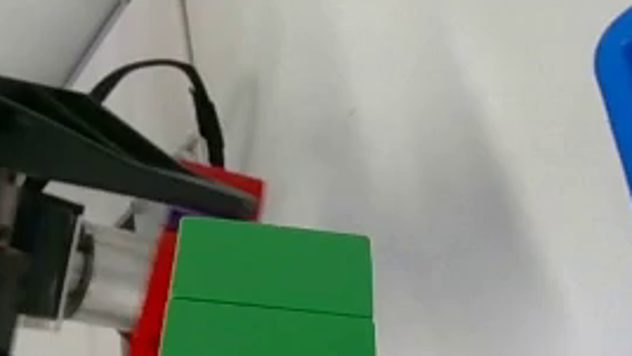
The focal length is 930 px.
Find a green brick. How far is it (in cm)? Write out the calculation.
Pixel: (239, 262)
Edges: (176, 257), (371, 276)
Size in pixels = sqrt((371 - 176)^2 + (276 - 257)^2) = 196 px
True size: about 3.1 cm
Depth = focal length * true size / size in pixels = 930 * 3.1 / 196 = 14.7 cm
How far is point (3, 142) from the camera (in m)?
0.257
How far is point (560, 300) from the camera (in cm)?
38.4
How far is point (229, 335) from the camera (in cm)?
13.6
